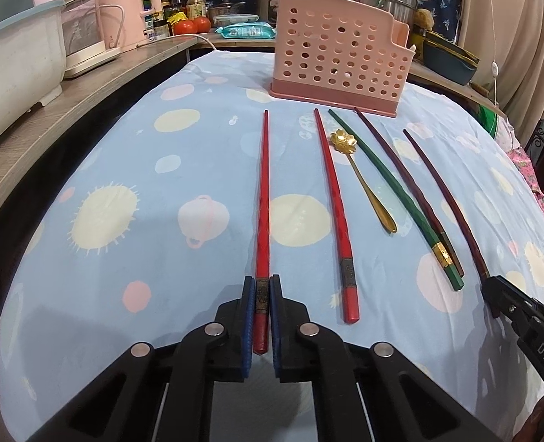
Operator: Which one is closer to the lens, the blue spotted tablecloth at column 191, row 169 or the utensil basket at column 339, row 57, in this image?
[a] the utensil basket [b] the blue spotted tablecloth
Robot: [b]
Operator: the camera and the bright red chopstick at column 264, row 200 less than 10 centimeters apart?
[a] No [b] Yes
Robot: [a]
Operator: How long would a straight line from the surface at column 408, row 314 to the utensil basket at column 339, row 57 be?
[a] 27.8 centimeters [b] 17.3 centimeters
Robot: [a]
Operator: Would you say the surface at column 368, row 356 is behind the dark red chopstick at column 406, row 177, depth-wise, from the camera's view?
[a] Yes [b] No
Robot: [b]
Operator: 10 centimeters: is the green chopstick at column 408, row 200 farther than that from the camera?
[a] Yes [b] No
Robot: [a]
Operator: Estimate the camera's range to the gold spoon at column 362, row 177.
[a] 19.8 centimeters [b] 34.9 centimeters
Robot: [a]
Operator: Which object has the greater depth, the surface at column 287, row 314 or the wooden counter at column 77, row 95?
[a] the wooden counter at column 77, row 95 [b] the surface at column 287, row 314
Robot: [a]
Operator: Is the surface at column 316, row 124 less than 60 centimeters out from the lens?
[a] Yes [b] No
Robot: [a]
